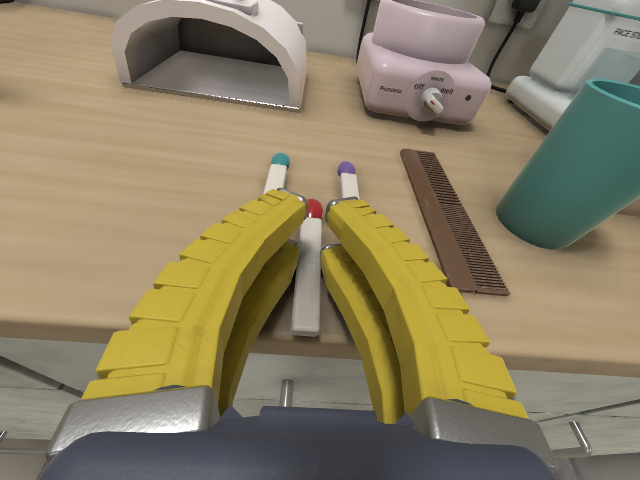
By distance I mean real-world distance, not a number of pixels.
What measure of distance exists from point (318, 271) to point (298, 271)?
0.011 metres

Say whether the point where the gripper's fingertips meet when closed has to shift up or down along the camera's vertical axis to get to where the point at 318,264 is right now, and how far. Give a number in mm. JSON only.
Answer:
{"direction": "down", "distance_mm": 19}

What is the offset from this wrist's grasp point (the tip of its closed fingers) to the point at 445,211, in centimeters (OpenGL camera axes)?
(10.7, 1.9, -6.9)

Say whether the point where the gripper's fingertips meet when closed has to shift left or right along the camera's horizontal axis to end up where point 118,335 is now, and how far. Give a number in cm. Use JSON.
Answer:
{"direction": "left", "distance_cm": 4.3}

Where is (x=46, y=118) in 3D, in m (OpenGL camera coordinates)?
(-0.243, 0.108, -0.233)

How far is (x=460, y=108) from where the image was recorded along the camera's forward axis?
1.046 ft

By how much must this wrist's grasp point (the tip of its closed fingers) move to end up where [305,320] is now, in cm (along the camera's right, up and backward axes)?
(-0.3, -4.4, 1.9)

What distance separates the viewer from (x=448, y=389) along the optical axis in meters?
0.062

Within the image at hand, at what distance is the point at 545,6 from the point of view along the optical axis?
1.501 feet

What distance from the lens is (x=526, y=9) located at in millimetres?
435

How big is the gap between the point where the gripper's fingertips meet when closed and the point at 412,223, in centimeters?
9.6

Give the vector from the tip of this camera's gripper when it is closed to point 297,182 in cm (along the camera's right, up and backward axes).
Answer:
(-1.5, 4.4, -7.3)

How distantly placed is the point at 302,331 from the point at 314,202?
0.094 metres

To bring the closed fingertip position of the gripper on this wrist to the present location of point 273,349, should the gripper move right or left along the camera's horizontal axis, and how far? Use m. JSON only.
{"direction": "left", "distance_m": 0.022}

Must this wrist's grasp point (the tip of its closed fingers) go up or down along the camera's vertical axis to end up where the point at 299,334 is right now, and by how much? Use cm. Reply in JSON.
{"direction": "down", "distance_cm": 5.1}

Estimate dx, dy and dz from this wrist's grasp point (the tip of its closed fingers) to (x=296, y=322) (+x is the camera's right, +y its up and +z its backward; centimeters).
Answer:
(-0.7, -4.4, 2.1)

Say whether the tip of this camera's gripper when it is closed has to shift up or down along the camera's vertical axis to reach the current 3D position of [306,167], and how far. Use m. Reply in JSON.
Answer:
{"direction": "up", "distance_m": 0.061}

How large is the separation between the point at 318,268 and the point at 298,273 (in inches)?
0.48

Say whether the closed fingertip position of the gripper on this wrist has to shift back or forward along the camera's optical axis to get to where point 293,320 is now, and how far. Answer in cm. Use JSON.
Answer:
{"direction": "back", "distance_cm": 2.0}

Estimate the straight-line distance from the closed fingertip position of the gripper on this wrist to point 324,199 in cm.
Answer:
7.0
